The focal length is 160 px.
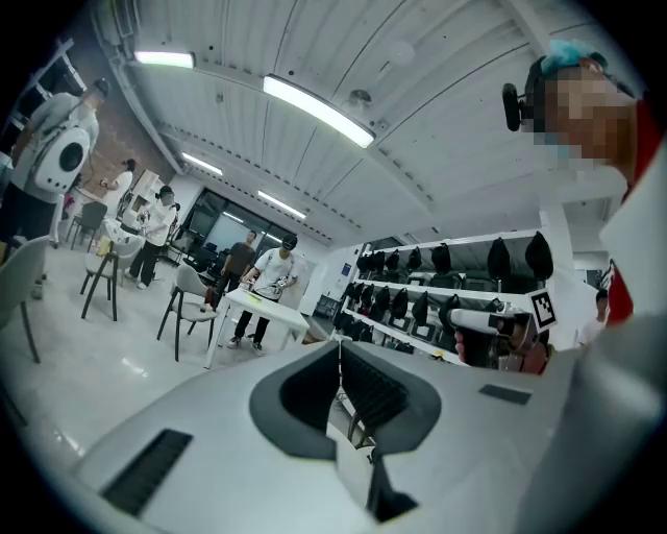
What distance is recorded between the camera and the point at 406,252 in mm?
1594

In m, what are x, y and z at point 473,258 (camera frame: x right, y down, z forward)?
(1.240, -0.061, 1.170)

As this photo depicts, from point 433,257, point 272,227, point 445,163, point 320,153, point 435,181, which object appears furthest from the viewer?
point 272,227

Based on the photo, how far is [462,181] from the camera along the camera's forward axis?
1.528m

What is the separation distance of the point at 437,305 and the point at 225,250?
15.352ft

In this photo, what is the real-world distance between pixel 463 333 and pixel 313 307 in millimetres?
4901

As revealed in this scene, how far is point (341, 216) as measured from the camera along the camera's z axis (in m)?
3.650

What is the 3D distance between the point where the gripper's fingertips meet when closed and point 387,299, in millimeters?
1510

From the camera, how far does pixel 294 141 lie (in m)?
1.939

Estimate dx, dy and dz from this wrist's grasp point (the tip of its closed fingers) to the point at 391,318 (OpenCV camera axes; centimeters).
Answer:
(57.9, 53.1, 150.1)

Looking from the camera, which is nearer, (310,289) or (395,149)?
(395,149)

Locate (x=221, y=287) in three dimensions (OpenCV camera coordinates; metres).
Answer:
(-2.068, 0.403, 2.434)

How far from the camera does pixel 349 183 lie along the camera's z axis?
2457 mm

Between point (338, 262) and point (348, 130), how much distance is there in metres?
4.145

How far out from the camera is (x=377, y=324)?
57.70 inches

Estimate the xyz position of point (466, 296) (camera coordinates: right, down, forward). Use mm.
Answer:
(865, 214, 873)

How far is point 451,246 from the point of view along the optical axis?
1.166 meters

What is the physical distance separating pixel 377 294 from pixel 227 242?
181.52 inches

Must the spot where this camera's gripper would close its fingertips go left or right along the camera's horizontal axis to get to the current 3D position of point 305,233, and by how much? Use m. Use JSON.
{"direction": "left", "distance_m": 0.993}

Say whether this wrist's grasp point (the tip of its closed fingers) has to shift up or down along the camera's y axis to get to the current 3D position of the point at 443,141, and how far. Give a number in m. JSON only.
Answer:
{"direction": "up", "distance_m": 1.344}

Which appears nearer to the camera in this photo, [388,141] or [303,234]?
[388,141]

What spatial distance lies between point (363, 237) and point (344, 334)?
8.699 ft

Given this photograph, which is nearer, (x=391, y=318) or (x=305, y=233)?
(x=391, y=318)

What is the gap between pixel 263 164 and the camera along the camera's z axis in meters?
2.660

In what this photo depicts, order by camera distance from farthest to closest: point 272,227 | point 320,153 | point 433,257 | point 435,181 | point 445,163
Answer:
point 272,227, point 320,153, point 435,181, point 445,163, point 433,257

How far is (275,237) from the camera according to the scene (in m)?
4.626

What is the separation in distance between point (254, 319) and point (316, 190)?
2932 mm
